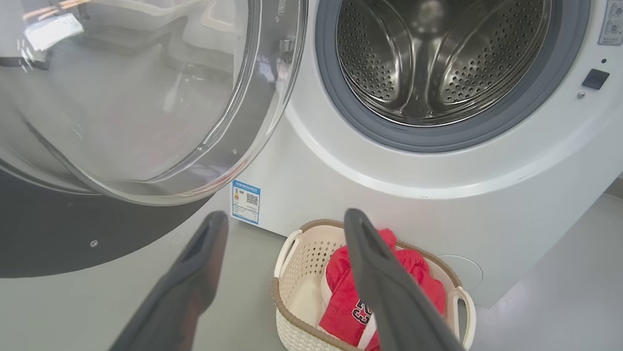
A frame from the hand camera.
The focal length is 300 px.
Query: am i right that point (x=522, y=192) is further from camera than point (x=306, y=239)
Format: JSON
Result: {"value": false}
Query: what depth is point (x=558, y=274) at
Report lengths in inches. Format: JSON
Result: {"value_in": 31.0}
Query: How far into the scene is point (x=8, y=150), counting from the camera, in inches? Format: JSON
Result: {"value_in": 7.1}
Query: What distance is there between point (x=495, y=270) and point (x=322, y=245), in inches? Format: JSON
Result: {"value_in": 12.3}
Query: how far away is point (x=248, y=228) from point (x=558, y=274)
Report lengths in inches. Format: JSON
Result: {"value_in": 30.7}
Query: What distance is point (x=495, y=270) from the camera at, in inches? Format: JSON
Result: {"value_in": 22.5}
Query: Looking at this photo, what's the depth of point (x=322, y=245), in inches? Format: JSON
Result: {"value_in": 23.7}
